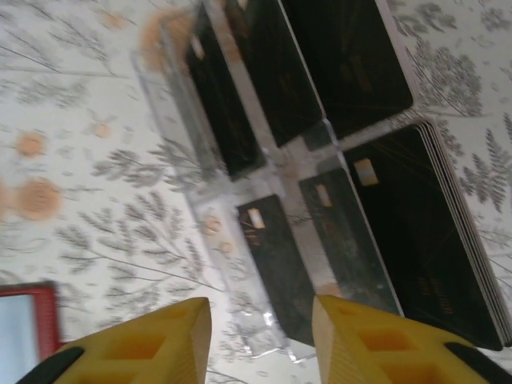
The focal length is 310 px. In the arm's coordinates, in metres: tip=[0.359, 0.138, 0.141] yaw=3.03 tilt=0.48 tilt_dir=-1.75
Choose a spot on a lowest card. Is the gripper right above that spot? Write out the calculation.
Lowest card: at (280, 264)
Where the gripper would land: (254, 260)
Gap right in the picture ≈ 0.013 m
Gap up in the picture ≈ -0.001 m
Picture right, in the arm's axes = (cos(yaw), sin(yaw)) = (cos(3.03), sin(3.03)) = (-0.994, 0.111)
Picture up, in the arm's axes = (-sin(yaw), cos(yaw)) = (-0.111, -0.994)
Move = gap right × picture right + gap up × picture up = 0.013 × (-0.994, 0.111) + (-0.001) × (-0.111, -0.994) = (-0.013, 0.002) m
Goal = tip + move = (0.359, 0.138) + (-0.013, 0.002) = (0.346, 0.140) m
Distance to move = √((-0.013)² + 0.002²) = 0.013 m
Lined up (within 0.02 m)? 0.013 < 0.02, so yes
